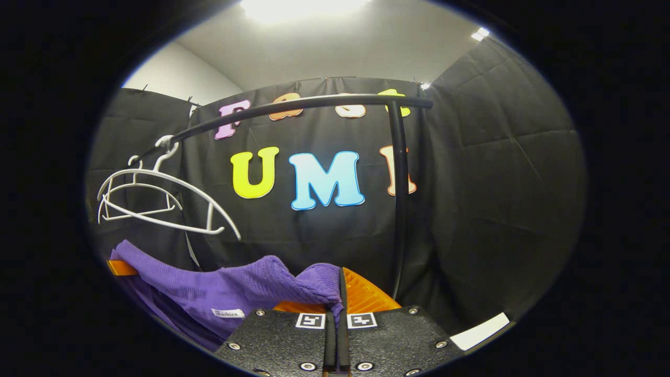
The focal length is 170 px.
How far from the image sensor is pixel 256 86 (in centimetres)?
224.8

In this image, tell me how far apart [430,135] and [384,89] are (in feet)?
1.603

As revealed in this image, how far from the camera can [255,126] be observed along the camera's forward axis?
35.04 inches

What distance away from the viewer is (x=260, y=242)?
769mm

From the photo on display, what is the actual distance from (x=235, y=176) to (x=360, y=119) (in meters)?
0.813

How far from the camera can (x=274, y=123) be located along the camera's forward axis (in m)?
0.890

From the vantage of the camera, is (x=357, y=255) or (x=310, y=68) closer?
(x=357, y=255)

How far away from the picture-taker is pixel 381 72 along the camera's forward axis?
2084 mm

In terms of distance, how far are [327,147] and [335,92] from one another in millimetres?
473

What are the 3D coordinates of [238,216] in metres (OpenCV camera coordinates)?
(-0.531, 0.148, 0.795)

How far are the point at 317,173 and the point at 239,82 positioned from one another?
281.4 centimetres

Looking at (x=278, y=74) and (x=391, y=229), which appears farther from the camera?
(x=278, y=74)

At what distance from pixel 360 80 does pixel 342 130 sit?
522 mm

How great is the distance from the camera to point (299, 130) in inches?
34.60

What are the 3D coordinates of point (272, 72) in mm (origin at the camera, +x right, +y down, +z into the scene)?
(-1047, -2238, 1928)

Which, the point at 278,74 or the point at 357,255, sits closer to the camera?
the point at 357,255

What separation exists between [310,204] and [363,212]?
0.872 feet

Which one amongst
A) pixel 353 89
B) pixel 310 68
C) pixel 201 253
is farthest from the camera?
pixel 310 68

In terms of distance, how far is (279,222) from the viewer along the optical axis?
79.4 cm

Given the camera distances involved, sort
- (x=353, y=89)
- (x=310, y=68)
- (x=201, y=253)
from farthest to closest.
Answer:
(x=310, y=68), (x=353, y=89), (x=201, y=253)

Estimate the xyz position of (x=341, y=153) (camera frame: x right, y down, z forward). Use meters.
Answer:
(0.026, -0.228, 0.847)

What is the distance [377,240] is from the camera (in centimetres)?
79.7

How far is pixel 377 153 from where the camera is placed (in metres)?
0.851
